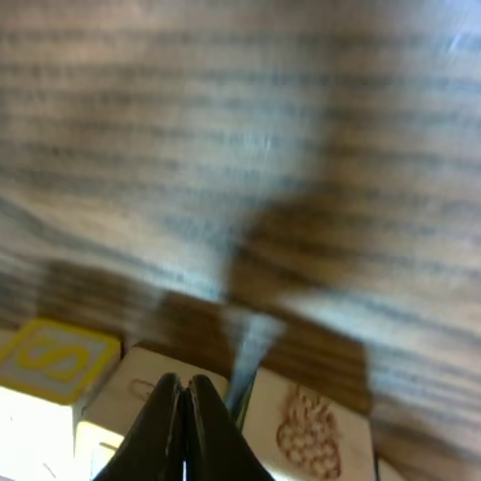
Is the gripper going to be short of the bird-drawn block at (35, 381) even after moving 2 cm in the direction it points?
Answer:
No
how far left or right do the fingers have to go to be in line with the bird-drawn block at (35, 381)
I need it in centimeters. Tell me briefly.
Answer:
3.6 cm left.
